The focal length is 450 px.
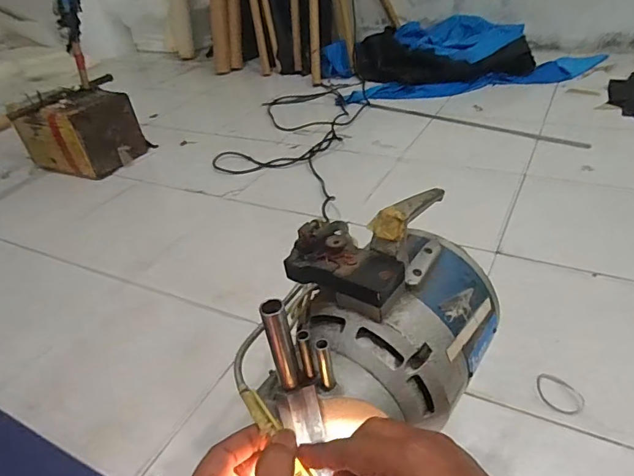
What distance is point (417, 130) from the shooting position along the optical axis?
5.115 ft

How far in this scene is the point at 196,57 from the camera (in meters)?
2.301

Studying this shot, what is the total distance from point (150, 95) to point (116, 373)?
1576 mm

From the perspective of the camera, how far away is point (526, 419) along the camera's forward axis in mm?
699

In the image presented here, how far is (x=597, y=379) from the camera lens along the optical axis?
2.395 ft

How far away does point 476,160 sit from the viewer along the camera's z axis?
4.802ft

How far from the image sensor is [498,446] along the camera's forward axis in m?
0.667

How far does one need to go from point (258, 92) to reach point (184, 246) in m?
1.123

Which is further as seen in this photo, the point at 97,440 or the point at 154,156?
the point at 154,156

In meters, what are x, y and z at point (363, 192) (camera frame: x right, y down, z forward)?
(0.138, -0.132, 1.326)

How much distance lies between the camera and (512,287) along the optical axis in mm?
946

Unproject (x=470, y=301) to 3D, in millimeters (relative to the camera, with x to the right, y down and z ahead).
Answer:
(131, 54, 376)

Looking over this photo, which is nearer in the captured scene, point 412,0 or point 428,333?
point 428,333

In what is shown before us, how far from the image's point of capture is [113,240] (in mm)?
1264

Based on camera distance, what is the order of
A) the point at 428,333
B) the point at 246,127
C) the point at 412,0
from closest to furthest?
the point at 428,333 → the point at 246,127 → the point at 412,0

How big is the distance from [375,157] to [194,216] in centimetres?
58.9

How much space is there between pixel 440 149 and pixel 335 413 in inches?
51.24

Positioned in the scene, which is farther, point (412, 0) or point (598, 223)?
point (412, 0)

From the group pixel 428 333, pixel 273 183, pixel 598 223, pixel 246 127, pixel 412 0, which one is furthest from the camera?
pixel 412 0

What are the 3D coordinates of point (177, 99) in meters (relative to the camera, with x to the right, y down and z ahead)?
(-0.631, -0.632, 2.144)

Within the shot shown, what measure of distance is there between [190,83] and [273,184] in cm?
109.8

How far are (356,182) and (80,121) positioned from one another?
2.959 ft

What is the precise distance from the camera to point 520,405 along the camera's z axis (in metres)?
0.741
